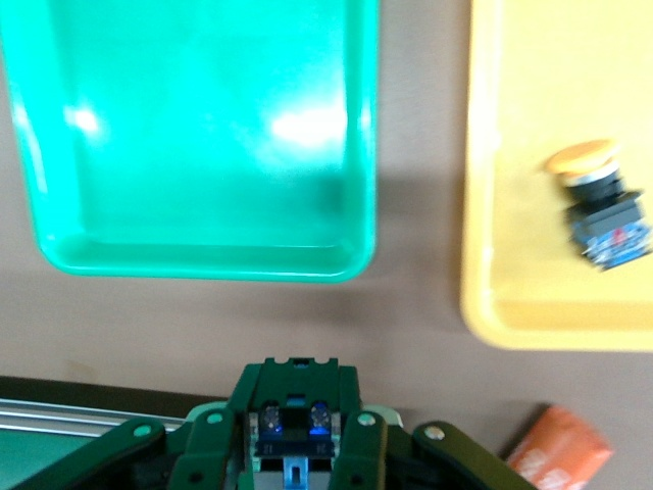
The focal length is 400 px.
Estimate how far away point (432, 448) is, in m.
0.103
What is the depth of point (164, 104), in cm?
28.6
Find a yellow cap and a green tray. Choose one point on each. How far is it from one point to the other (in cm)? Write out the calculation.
Yellow cap: pixel (582, 158), depth ~ 24.2 cm
Green tray: pixel (198, 133), depth ~ 28.8 cm
Gap across the image ~ 25.4 cm
Depth gap = 28.8 - 24.2 = 4.6 cm
Straight-line distance = sqrt(gap across the image**2 + depth gap**2) = sqrt(25.4**2 + 4.6**2) = 25.8 cm
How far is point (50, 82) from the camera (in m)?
0.284
